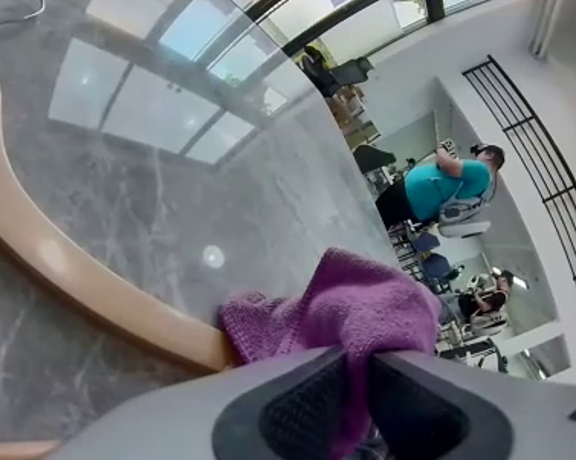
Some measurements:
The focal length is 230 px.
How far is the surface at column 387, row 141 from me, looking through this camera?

5201 millimeters from the camera.

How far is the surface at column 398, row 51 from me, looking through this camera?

3027 millimeters from the camera.

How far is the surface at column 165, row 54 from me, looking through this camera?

200 millimeters from the camera.

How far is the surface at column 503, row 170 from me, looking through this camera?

2869 millimeters from the camera.

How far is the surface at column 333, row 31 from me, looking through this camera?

2905 millimeters from the camera.

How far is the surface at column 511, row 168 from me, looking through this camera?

2792 millimeters from the camera.

